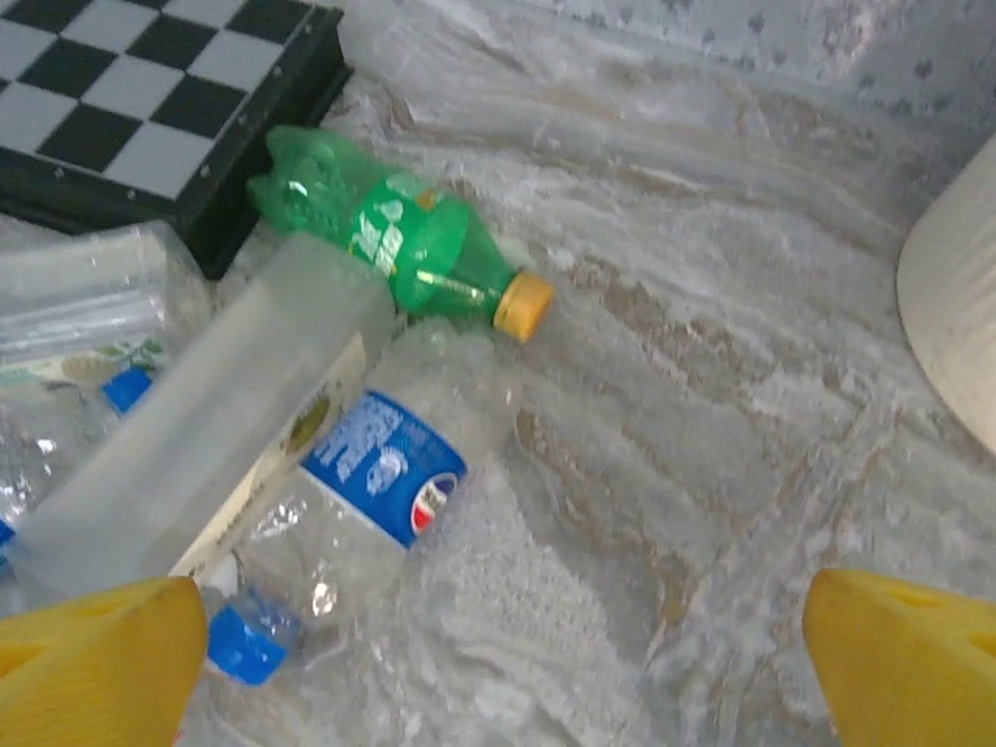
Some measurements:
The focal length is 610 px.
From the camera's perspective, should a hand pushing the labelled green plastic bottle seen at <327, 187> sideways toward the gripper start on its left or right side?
left
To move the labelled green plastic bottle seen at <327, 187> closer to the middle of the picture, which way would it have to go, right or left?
right
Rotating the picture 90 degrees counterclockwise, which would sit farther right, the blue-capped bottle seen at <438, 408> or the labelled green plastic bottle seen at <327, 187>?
the blue-capped bottle
